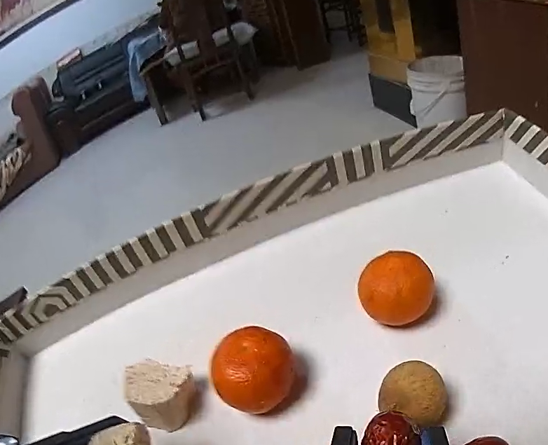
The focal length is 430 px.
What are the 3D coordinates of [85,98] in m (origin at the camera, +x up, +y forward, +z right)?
(1.372, 4.119, -1.995)

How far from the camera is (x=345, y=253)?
0.697ft

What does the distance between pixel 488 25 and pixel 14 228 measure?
135.43 inches

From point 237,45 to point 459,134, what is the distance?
10.077ft

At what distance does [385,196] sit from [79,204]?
2.909 metres

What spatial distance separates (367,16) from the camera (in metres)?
2.047

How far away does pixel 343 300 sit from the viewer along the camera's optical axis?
18.9 cm

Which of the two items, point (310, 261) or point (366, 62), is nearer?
point (310, 261)

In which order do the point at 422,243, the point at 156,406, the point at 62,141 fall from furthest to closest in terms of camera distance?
1. the point at 62,141
2. the point at 422,243
3. the point at 156,406

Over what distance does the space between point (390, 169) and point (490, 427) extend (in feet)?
0.475

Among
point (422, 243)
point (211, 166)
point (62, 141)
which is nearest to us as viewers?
point (422, 243)

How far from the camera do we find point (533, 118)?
1.246 metres

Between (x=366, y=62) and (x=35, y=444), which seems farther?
(x=366, y=62)

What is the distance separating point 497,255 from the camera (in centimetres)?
18.3

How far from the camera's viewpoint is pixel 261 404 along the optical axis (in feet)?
0.481

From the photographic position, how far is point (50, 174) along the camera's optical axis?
3.861 meters

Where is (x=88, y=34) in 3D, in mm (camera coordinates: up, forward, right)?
(2168, 4207, -2136)

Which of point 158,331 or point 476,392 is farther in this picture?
point 158,331

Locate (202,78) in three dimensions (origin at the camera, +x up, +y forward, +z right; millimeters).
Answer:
(1153, 3285, -600)

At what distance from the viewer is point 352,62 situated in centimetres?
331.4

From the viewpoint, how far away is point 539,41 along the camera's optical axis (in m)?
1.069

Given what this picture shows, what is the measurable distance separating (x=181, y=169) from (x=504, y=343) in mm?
2481

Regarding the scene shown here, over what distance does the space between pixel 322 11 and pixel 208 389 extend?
3905mm
